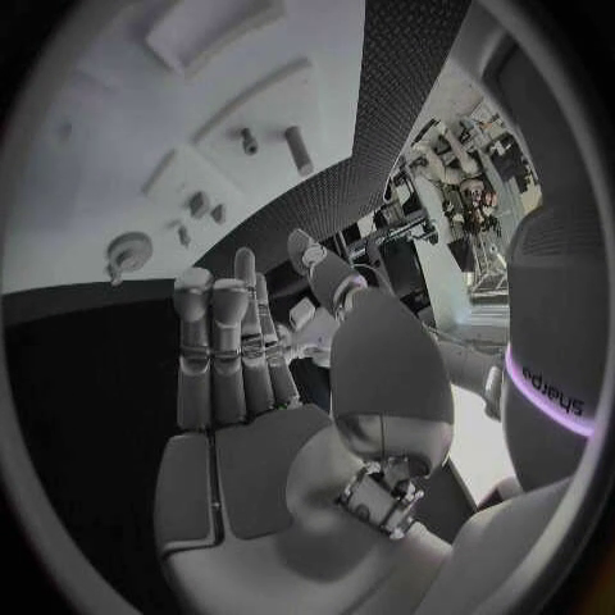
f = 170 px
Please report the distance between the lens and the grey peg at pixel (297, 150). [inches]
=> ~5 inches
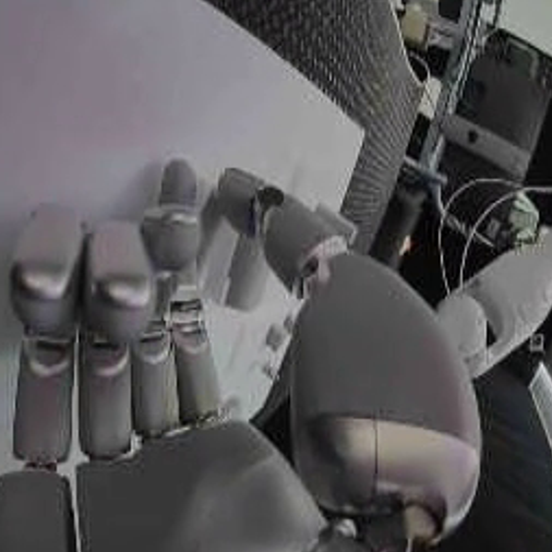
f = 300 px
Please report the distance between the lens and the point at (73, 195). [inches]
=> ~4 inches
